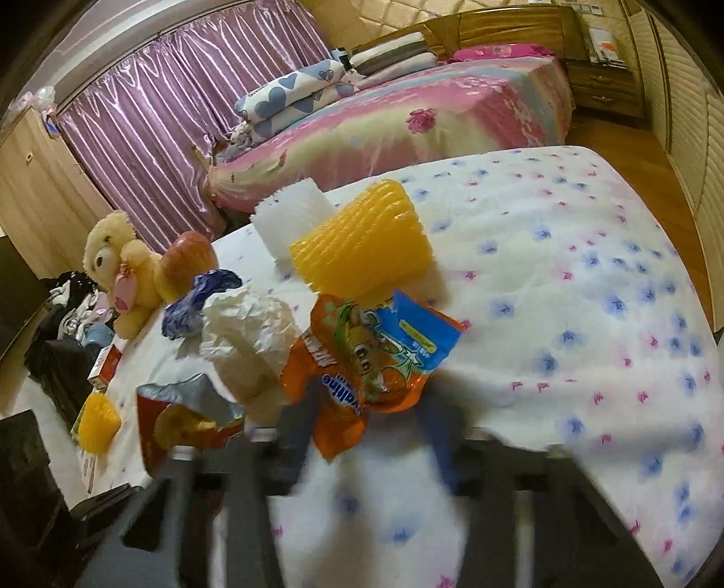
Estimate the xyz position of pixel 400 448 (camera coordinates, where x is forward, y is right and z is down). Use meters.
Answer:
(0.110, 0.014, 0.059)

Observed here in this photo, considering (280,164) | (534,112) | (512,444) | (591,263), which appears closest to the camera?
(512,444)

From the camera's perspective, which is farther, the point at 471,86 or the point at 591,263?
the point at 471,86

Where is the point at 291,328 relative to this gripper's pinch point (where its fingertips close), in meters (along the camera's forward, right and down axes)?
(0.027, -0.044, -0.027)

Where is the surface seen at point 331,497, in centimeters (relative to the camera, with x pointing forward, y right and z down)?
(10.6, -1.6, 8.5)

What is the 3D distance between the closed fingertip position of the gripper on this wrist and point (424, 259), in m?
0.079

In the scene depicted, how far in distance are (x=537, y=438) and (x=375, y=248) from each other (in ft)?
0.395

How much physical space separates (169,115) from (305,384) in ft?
8.753

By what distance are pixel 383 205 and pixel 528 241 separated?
0.301 ft

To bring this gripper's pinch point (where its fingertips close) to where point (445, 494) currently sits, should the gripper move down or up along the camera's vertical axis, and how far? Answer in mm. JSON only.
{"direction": "down", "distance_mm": 36}

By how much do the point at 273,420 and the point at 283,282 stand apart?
127 mm

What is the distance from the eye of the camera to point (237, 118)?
72.69 inches

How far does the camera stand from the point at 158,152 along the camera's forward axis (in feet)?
4.993

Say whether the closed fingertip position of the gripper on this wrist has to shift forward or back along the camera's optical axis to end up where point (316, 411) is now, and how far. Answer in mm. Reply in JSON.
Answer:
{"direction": "back", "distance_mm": 33}

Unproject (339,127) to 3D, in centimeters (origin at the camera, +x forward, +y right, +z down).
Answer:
(61.7, -7.3, -48.2)

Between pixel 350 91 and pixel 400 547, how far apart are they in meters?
1.908

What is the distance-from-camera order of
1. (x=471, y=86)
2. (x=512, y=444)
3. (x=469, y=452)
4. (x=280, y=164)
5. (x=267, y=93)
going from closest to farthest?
1. (x=469, y=452)
2. (x=512, y=444)
3. (x=471, y=86)
4. (x=280, y=164)
5. (x=267, y=93)

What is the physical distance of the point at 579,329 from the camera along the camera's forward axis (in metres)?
0.103

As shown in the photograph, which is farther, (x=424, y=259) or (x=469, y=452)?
(x=424, y=259)

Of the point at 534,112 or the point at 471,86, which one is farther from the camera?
the point at 534,112

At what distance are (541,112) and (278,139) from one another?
1106 mm

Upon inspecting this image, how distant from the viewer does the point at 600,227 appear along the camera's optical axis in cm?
12.6

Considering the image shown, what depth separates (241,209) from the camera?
1328 mm

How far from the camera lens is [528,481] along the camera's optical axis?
2.30 inches

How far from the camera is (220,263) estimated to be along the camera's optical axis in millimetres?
354

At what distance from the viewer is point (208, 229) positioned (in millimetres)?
2066

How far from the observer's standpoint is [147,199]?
162.8cm
